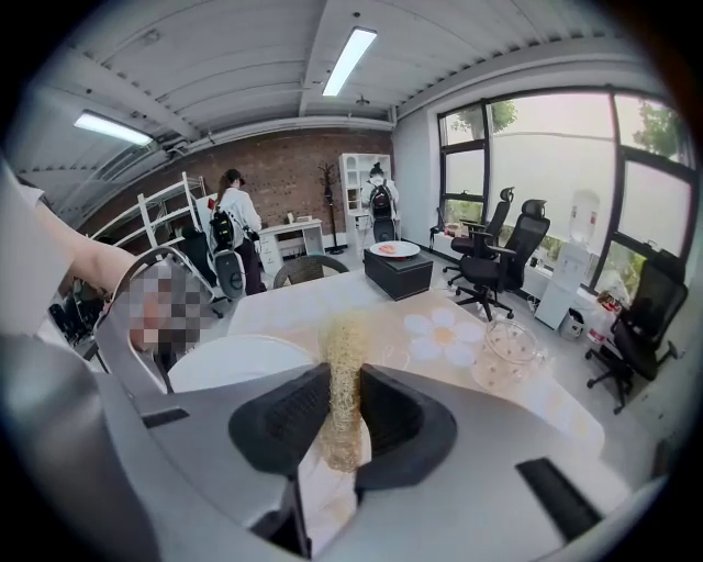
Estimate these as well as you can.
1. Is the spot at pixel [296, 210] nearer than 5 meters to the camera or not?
yes
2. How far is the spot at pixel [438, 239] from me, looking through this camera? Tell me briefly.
Somewhere near 2.63 meters.
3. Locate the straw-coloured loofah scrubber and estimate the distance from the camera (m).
[343, 369], 0.10 meters
